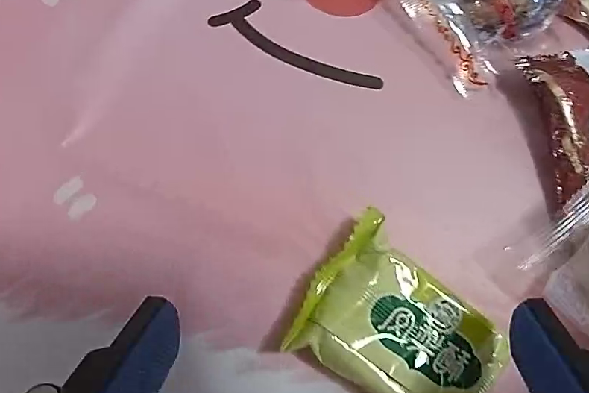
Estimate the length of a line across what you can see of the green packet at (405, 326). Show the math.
Real size ≈ 3.7 cm
Endpoints: (359, 388), (439, 282)
Size in pixels = √((439 − 359)² + (388 − 282)²) = 133 px
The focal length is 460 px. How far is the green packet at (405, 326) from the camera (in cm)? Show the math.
Depth = focal length × real size ÷ size in pixels = 460 × 3.7 ÷ 133 = 12.8 cm
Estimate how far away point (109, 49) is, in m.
0.151
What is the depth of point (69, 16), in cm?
15.2
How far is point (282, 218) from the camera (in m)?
0.142
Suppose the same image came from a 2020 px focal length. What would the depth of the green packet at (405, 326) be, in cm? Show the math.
Depth = focal length × real size ÷ size in pixels = 2020 × 3.7 ÷ 133 = 56.2 cm
